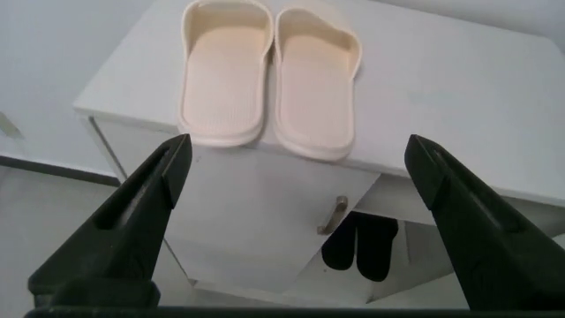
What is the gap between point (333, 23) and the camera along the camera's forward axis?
364mm

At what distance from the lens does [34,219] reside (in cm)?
91.1

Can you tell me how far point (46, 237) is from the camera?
2.909 ft
